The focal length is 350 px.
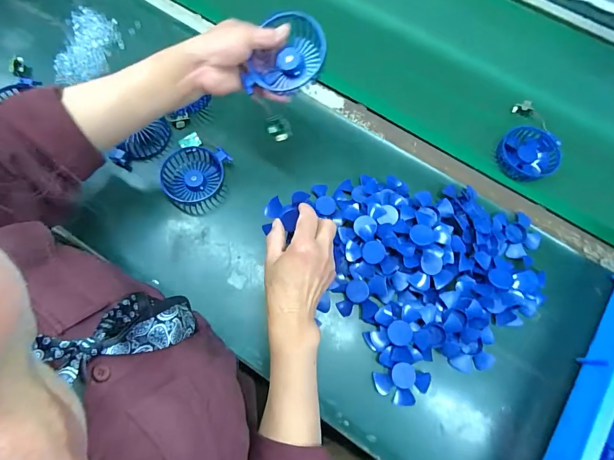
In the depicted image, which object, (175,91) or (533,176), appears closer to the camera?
(175,91)

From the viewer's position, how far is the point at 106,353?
0.26m

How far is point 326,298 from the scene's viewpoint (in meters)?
0.50

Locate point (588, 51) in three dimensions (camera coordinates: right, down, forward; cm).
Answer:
(52.4, -33.5, 67.5)

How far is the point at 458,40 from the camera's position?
68.3 cm

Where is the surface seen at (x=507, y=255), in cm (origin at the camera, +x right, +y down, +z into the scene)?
(29.4, 3.8, 53.2)

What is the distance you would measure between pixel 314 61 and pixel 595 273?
0.51 metres

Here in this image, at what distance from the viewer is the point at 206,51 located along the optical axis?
0.37 metres

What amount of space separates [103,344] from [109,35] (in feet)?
1.87

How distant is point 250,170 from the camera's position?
1.791 ft

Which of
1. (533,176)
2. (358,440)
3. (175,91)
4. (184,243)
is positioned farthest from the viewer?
(533,176)

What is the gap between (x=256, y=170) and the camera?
54.6 centimetres

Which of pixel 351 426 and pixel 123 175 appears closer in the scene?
pixel 351 426

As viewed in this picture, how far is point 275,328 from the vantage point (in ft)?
1.17

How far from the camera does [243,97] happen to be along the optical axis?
0.56 m

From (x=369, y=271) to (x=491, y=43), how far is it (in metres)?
0.52

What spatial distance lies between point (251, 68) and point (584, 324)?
1.892ft

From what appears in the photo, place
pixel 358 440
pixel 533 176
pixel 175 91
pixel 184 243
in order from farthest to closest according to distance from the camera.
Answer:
1. pixel 533 176
2. pixel 184 243
3. pixel 358 440
4. pixel 175 91

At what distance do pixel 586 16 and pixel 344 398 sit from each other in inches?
32.86

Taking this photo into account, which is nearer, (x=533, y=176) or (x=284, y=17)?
(x=284, y=17)

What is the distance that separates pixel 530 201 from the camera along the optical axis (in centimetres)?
56.9

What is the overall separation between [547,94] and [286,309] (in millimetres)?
635

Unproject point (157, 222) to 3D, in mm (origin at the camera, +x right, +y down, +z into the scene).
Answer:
(-218, -12, 506)
